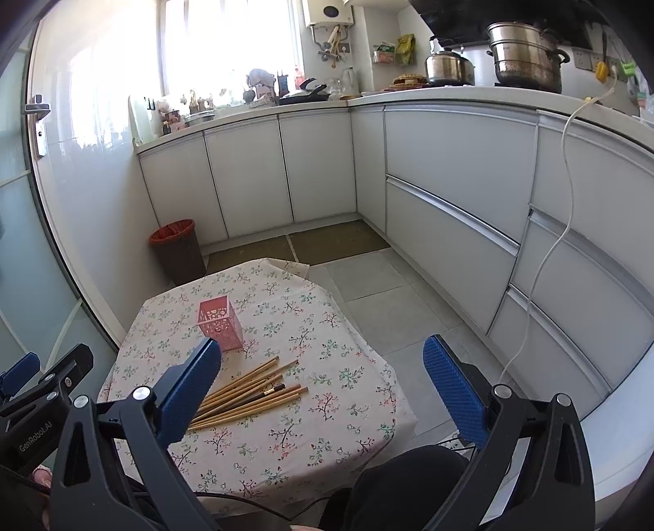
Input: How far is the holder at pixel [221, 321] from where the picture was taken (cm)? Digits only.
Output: 47
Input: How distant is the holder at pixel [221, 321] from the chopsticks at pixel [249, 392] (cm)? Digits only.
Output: 15
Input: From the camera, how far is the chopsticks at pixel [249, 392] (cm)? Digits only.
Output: 42
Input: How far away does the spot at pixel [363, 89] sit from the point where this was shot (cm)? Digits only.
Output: 145
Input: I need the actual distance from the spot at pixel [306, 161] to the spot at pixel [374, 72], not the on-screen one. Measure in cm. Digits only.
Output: 85
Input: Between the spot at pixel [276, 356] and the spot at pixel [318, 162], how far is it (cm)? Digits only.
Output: 116
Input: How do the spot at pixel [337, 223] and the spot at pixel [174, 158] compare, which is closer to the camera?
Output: spot at pixel [174, 158]
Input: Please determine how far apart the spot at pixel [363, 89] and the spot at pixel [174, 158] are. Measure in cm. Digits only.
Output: 134
